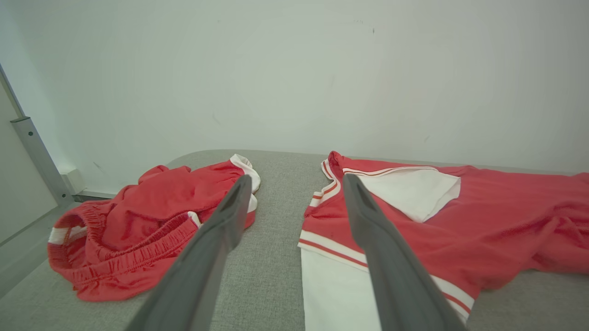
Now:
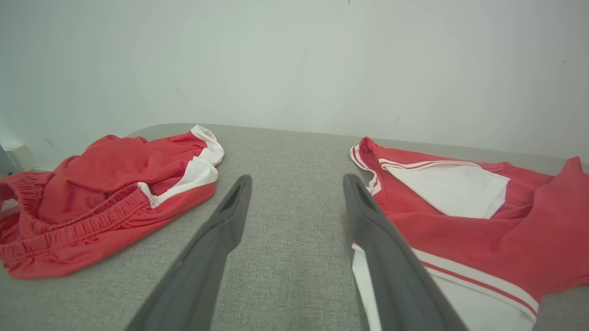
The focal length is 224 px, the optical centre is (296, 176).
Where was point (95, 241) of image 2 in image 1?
[151, 267]
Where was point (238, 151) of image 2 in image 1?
[272, 177]
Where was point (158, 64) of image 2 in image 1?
[196, 95]
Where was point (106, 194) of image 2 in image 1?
[159, 222]
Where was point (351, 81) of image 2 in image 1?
[378, 104]
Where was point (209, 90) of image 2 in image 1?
[242, 117]
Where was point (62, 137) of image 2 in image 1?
[110, 162]
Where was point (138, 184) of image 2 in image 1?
[188, 213]
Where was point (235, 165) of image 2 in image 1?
[271, 192]
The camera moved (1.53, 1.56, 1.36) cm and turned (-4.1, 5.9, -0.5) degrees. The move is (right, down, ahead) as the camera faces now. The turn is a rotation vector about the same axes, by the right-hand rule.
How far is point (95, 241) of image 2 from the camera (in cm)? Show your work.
Same point in image 1: (151, 267)
Lens distortion: too large to triangulate
Estimated depth ≈ 19.0 cm
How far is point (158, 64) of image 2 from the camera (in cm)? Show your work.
Same point in image 1: (196, 95)
Lens distortion: small
Without the rotation = (196, 95) rotated by (4.1, -5.9, 0.5) degrees = (164, 70)
Shift in x = 164 - 158 = 6 px, too small to triangulate
Estimated depth ≈ 55.9 cm
